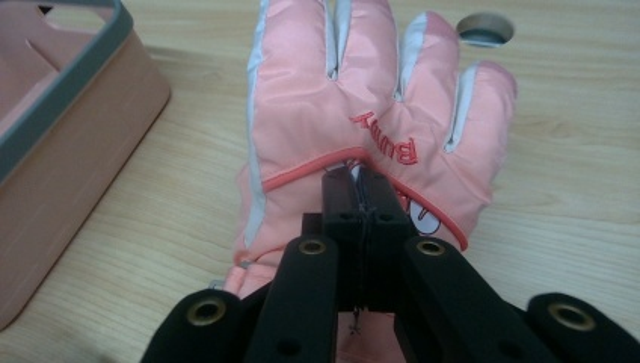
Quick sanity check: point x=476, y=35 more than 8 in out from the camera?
yes

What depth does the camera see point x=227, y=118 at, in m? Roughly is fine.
0.30 m

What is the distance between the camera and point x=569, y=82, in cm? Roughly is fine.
26 cm

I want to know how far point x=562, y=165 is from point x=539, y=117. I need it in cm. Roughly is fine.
4 cm

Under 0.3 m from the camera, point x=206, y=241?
yes

